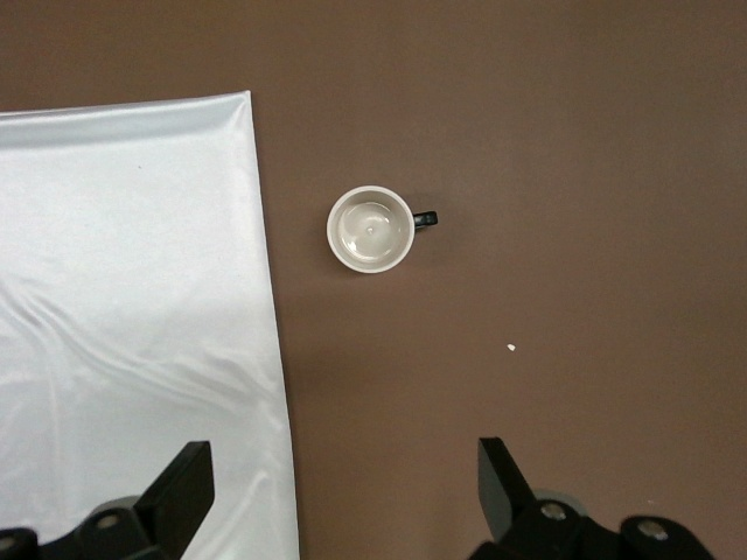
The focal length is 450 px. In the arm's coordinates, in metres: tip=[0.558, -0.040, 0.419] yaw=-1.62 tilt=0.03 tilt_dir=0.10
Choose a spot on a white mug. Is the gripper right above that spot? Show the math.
White mug: pixel (370, 230)
Going straight down, the gripper lands at: (366, 300)
Error right in the picture ≈ 0.007 m
Error up in the picture ≈ 0.090 m
Picture right, in the arm's axes = (cos(yaw), sin(yaw)) = (cos(-1.62), sin(-1.62)) = (-0.049, -0.999)
Picture up, in the arm's axes = (-sin(yaw), cos(yaw)) = (0.999, -0.049)
Move = error right * picture right + error up * picture up = 0.007 * (-0.049, -0.999) + 0.090 * (0.999, -0.049) = (0.090, -0.011) m
Target = tip + move = (0.558, -0.040) + (0.090, -0.011) = (0.648, -0.051) m
Distance to move = sqrt(0.090^2 + (-0.011)^2) = 0.091 m
Lined up (within 0.02 m)? 0.091 >= 0.02, so no
